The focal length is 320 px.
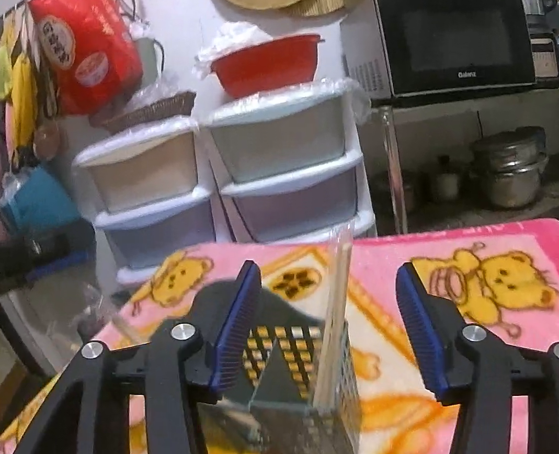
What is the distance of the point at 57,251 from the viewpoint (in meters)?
0.155

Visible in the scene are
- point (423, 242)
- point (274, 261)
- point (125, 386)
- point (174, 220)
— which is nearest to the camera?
point (125, 386)

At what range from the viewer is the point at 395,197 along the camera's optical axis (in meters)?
0.691

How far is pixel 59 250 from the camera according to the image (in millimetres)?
156

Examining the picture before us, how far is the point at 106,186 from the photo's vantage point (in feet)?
2.408

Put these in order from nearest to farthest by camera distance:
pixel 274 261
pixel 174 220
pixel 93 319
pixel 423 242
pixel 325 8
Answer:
pixel 423 242, pixel 274 261, pixel 174 220, pixel 325 8, pixel 93 319

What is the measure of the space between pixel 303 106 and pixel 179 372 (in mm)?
620

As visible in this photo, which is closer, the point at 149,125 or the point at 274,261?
the point at 274,261

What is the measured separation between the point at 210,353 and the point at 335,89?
0.635 m

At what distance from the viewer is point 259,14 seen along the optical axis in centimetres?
85.9

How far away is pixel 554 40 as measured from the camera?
565mm

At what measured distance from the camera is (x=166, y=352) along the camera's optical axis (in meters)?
0.074

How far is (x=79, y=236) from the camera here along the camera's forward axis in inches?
6.79

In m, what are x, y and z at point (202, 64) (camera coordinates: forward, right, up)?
(0.672, -0.194, 0.373)

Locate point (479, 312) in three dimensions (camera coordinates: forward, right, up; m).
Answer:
(0.329, 0.239, -0.113)

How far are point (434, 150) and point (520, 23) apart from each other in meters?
0.586

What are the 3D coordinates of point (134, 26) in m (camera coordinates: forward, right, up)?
(0.789, -0.485, 0.597)

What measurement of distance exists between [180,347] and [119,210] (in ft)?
2.598

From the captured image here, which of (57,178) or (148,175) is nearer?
(148,175)

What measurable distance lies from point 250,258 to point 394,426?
1.474 feet

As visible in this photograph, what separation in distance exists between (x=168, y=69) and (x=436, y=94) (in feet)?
2.672

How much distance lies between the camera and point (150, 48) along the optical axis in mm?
855

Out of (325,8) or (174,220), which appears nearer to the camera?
(174,220)
